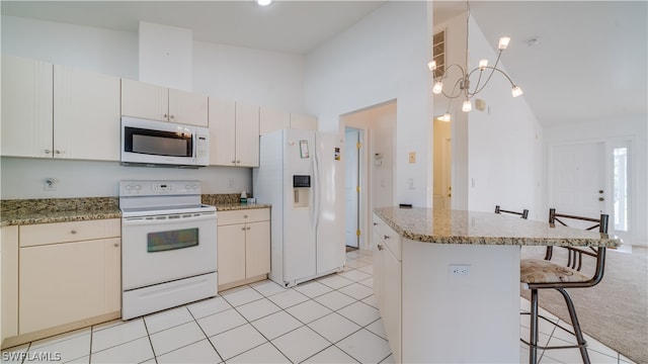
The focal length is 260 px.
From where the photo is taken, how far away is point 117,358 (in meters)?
1.69

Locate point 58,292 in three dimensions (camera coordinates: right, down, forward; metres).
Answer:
(-1.99, 0.83, 1.92)

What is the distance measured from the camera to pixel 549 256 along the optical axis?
6.22 ft

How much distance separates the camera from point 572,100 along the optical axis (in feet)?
16.1

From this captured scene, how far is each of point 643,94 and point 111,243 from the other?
303 inches

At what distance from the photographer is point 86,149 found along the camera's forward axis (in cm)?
226

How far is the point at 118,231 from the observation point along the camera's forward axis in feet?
7.04

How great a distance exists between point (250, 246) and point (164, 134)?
57.6 inches

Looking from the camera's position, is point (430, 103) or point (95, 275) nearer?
point (95, 275)

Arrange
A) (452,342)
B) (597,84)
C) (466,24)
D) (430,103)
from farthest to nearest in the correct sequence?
(597,84) → (466,24) → (430,103) → (452,342)

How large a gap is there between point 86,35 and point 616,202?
914 cm

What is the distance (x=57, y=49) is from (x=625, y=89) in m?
7.85

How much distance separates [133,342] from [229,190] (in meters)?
1.82

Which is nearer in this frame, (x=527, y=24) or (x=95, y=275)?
(x=95, y=275)

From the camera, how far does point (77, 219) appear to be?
1988mm

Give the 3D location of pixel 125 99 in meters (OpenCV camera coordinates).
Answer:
(-1.86, -0.77, 2.39)

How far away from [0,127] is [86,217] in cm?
91

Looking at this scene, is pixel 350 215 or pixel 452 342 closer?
pixel 452 342

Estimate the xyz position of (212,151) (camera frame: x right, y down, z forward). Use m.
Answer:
(-1.28, -0.35, 2.92)

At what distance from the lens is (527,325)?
6.78 feet

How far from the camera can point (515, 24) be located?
10.6 feet

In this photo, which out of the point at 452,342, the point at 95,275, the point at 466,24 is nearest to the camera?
the point at 452,342

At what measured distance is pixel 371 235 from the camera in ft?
14.3
